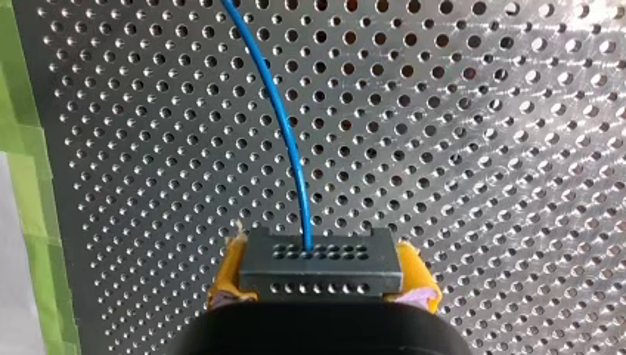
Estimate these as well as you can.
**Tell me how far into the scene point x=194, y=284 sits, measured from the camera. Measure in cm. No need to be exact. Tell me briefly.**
Point x=194, y=284 appears at a camera distance of 41 centimeters.

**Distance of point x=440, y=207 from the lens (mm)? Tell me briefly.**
In this image, the depth of point x=440, y=207 is roughly 336 millimeters.

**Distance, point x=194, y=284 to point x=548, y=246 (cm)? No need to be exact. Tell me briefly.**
Point x=194, y=284 and point x=548, y=246 are 30 centimeters apart.

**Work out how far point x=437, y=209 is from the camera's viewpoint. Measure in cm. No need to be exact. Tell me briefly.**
Measured from the camera, point x=437, y=209 is 34 centimeters away.

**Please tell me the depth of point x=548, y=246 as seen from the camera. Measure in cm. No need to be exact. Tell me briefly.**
In camera coordinates, point x=548, y=246 has a depth of 33 centimeters.

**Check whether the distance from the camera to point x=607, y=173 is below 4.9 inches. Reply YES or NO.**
NO

